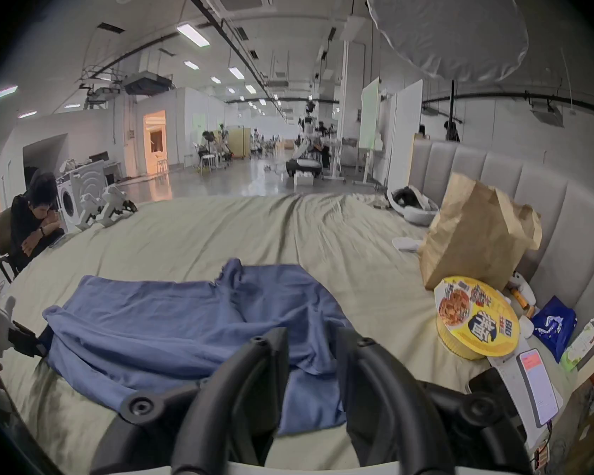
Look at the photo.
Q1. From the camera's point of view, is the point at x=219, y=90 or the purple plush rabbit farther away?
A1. not in view

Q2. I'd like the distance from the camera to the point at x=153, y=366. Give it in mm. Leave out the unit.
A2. 199

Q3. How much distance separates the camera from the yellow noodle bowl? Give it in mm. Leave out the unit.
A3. 214

